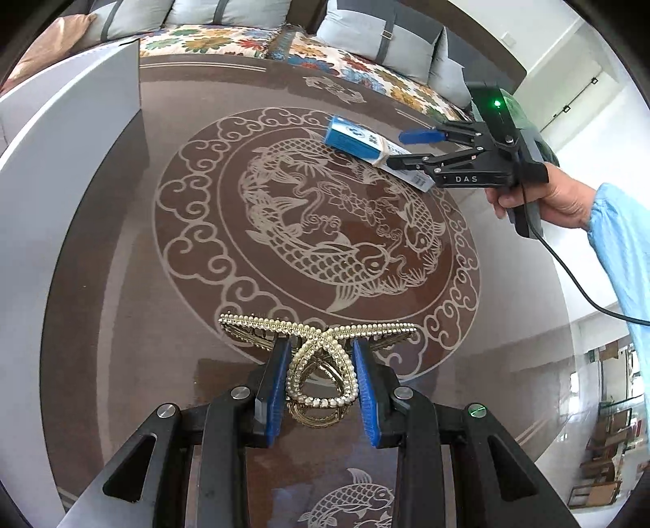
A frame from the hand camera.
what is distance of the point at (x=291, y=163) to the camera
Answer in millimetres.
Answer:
226 millimetres
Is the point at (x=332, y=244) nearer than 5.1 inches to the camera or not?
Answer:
Nope
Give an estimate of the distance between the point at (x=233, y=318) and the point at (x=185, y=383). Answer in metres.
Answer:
0.057 metres
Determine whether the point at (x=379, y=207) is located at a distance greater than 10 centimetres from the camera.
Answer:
Yep
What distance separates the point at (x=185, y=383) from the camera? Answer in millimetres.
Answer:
130 millimetres
